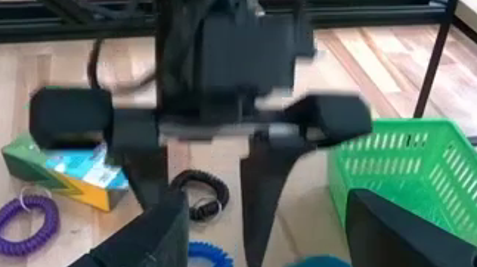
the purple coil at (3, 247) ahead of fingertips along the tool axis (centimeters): 18.7
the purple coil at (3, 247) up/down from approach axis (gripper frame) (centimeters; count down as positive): 13.2
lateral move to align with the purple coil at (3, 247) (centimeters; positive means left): 17.0
